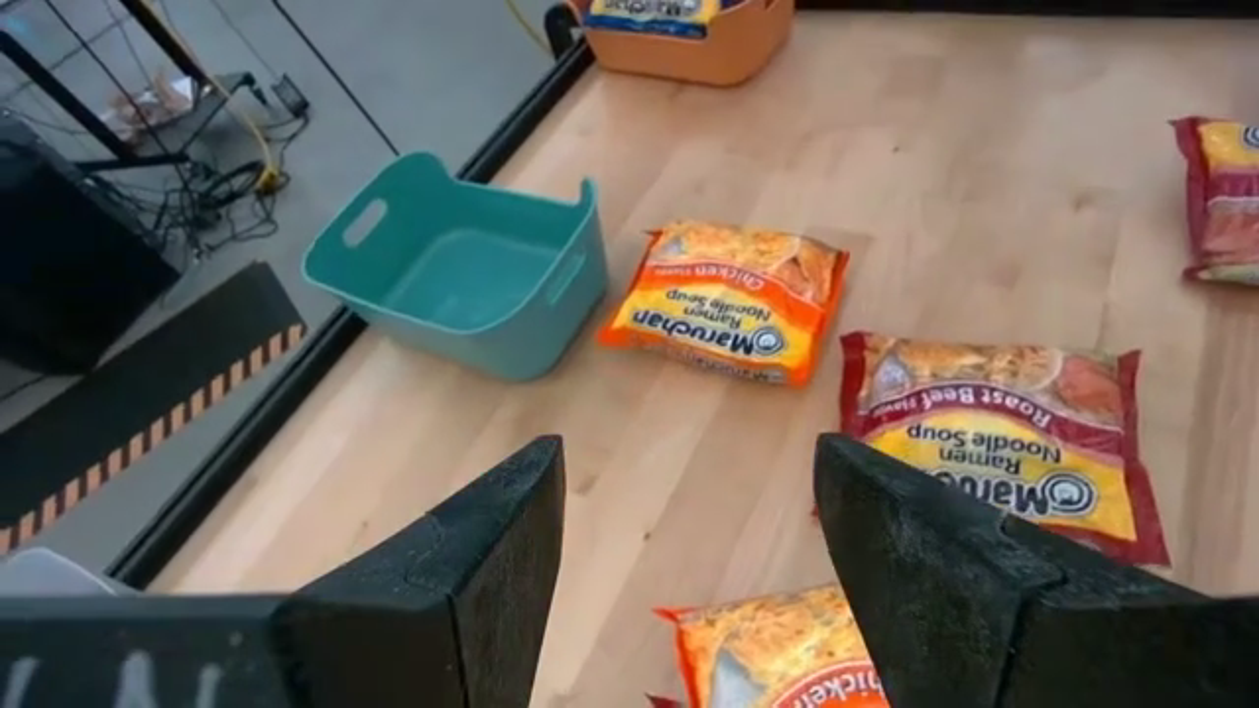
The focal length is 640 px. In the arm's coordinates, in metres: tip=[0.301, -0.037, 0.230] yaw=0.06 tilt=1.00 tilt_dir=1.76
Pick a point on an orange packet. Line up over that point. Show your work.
Orange packet: at (778, 659)
Spot straight below the gripper: (754, 686)
Offset right in the picture: about 0.012 m
Offset up in the picture: about 0.010 m
Picture right, in the arm's axes = (cos(yaw), sin(yaw)) = (cos(0.06), sin(0.06)) = (0.998, 0.060)
Picture up, in the arm's axes = (-sin(yaw), cos(yaw)) = (-0.060, 0.998)
Move = offset right * picture right + offset up * picture up = 0.012 * (0.998, 0.060) + 0.010 * (-0.060, 0.998) = (0.011, 0.011) m
Target = tip + move = (0.301, -0.037) + (0.011, 0.011) = (0.312, -0.026) m
Distance to move = sqrt(0.011^2 + 0.011^2) = 0.016 m
Lined up already (within 0.02 m)? 0.016 < 0.02, so yes
